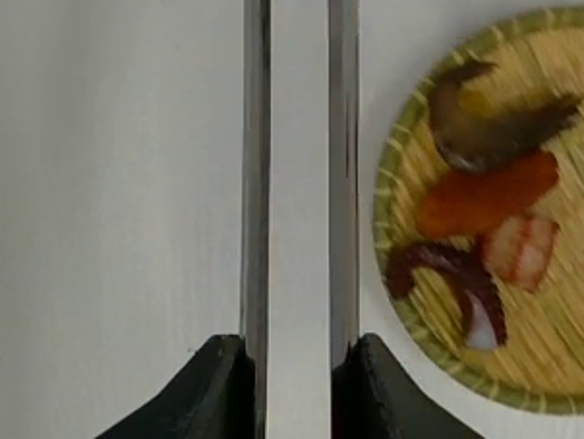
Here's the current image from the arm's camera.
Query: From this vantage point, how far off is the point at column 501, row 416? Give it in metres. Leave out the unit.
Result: 0.353
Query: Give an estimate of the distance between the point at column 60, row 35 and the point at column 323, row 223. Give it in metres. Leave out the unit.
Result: 0.144
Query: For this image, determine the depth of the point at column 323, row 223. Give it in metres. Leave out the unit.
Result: 0.345
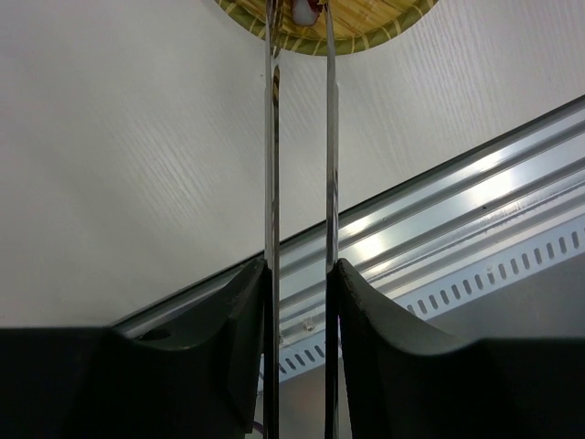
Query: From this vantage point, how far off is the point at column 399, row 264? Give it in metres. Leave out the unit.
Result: 0.315
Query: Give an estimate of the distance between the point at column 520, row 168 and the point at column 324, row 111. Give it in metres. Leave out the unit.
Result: 0.165
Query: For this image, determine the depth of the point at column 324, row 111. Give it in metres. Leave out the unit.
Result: 0.260
